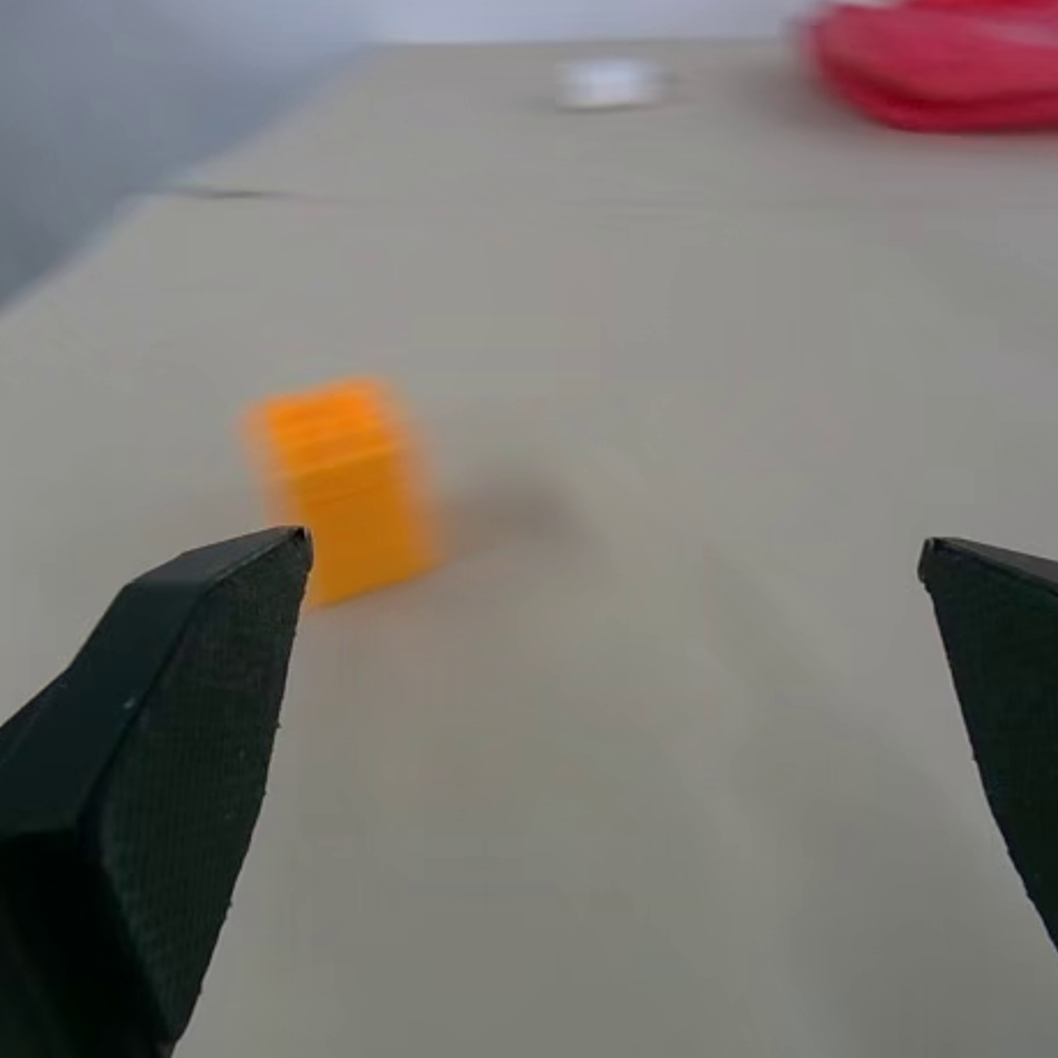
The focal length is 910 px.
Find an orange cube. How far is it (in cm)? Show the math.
Position in the image: (344, 489)
Edge pixels: (316, 391), (381, 588)
Size in the image = √((381 - 316)² + (588 - 391)²) = 207 px
Physical size ≈ 4.6 cm
Depth = focal length × physical size / size in the image = 910 × 4.6 / 207 = 20.2 cm
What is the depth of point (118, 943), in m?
0.061
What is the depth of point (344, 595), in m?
0.198
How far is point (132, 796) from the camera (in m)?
0.061
